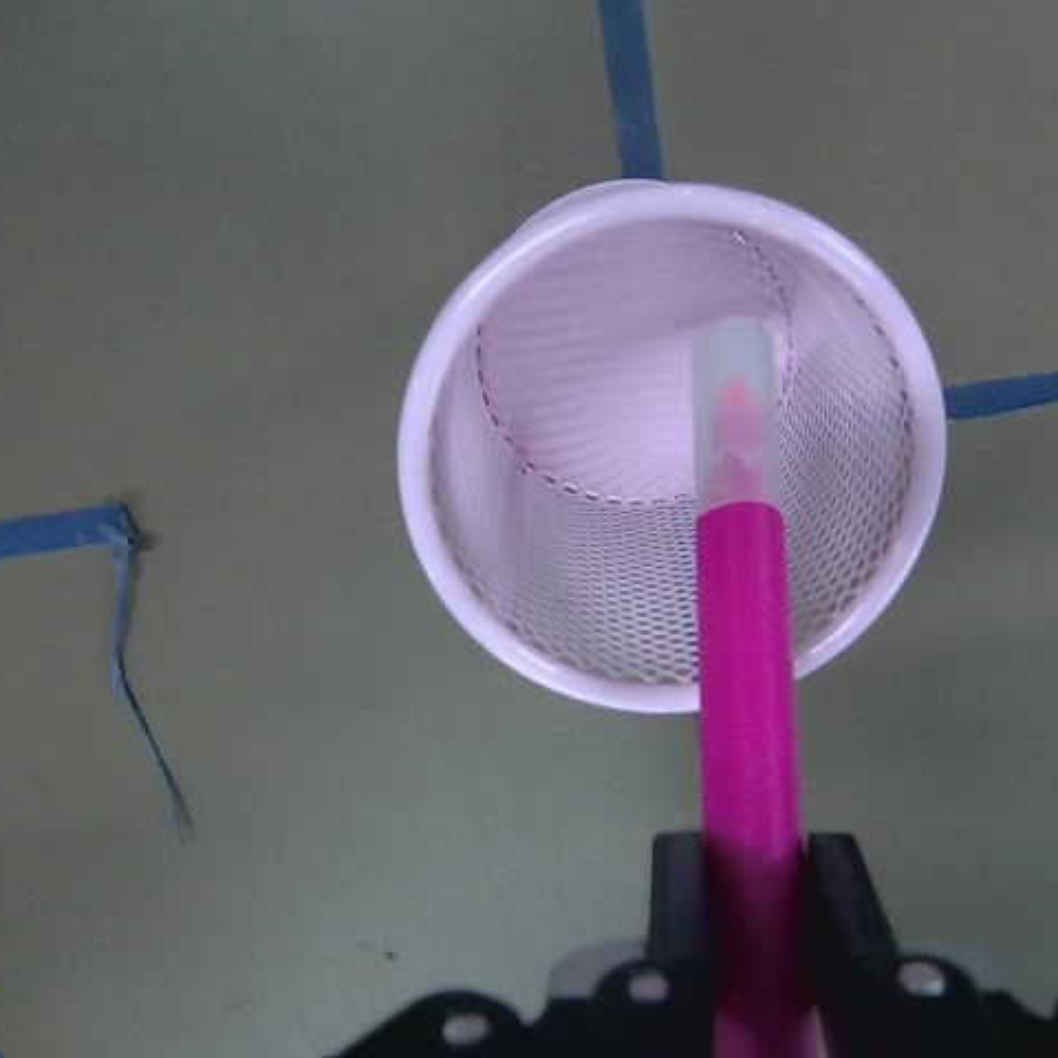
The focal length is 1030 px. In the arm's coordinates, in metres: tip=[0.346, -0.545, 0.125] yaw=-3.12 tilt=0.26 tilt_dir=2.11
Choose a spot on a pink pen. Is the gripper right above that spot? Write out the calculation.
Pink pen: pixel (765, 1019)
Spot straight below the gripper: (754, 898)
Error right in the picture ≈ -0.003 m
Error up in the picture ≈ 0.000 m
Picture right, in the arm's axes = (cos(yaw), sin(yaw)) = (cos(-3.12), sin(-3.12)) = (-1.000, -0.022)
Picture up, in the arm's axes = (-sin(yaw), cos(yaw)) = (0.022, -1.000)
Move = error right × picture right + error up × picture up = -0.003 × (-1.000, -0.022) + 0.000 × (0.022, -1.000) = (0.003, 0.000) m
Goal = tip + move = (0.346, -0.545) + (0.003, 0.000) = (0.349, -0.545) m
Length of the move = √(0.003² + 0.000²) = 0.003 m
Lined up (within 0.02 m)? 0.003 < 0.02, so yes
